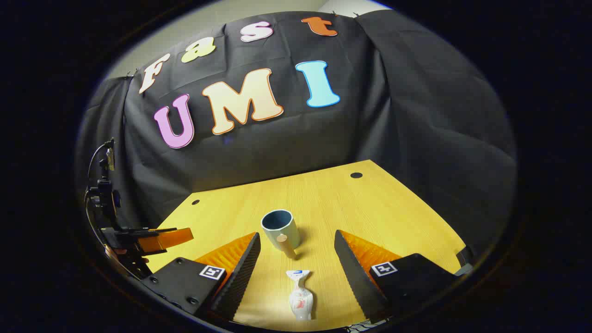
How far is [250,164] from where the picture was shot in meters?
0.685

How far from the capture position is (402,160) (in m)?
0.726

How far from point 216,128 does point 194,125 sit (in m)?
0.132

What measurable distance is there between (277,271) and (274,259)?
0.039m

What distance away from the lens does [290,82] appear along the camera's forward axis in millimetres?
554

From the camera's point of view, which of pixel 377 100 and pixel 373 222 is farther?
pixel 377 100

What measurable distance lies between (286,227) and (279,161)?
46.0 cm

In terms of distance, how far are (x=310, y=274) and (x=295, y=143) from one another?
0.576 metres

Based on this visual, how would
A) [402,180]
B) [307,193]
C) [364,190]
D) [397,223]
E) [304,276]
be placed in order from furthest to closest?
[402,180] → [307,193] → [364,190] → [397,223] → [304,276]

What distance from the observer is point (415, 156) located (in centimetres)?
62.9

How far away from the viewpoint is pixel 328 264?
24.0cm

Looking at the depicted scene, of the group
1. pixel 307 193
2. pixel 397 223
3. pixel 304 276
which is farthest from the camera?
pixel 307 193

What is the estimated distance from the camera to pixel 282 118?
614 millimetres

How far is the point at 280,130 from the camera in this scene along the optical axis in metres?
0.632

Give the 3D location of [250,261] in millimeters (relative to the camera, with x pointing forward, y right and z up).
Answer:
(95, -38, -84)

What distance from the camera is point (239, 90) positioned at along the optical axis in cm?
54.3

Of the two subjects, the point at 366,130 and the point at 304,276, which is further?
the point at 366,130

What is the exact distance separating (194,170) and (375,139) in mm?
991

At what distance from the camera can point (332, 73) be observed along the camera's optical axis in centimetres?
54.9

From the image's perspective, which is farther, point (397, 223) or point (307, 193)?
point (307, 193)

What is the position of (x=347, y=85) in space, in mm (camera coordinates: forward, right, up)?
(574, 243, 463)

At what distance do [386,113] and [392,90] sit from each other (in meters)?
0.168

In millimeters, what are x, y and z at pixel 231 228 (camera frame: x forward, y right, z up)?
(410, -210, -210)
